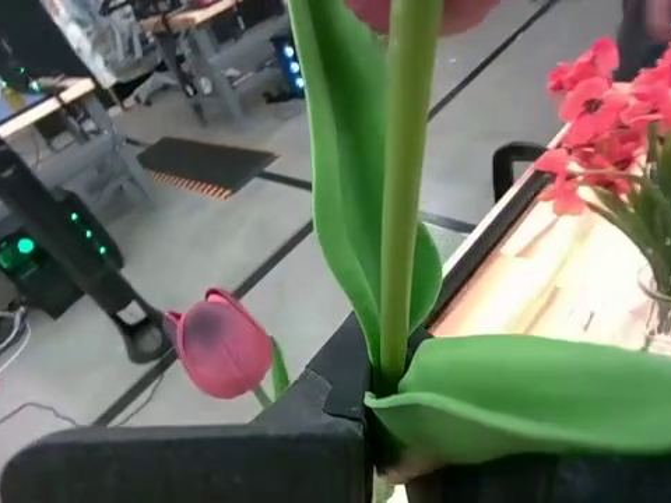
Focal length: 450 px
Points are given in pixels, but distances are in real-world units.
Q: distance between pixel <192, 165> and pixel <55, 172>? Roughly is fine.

1.0 metres.

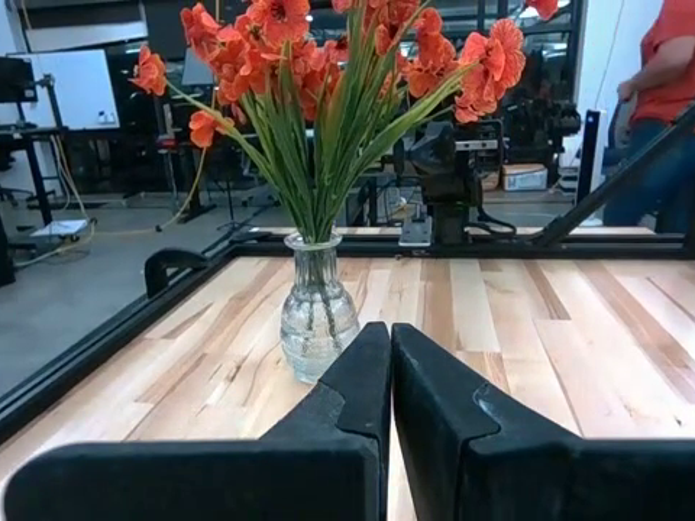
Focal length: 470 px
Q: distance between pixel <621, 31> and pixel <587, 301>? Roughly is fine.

4.9 metres.

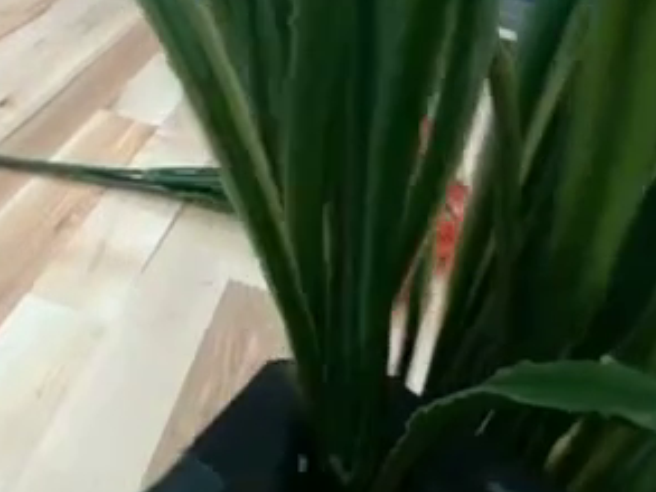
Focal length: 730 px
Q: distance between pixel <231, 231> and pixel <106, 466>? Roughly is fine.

0.2 metres.

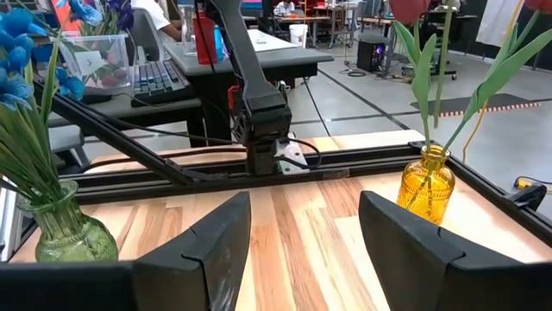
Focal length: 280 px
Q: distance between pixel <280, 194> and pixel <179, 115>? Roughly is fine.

0.4 metres.

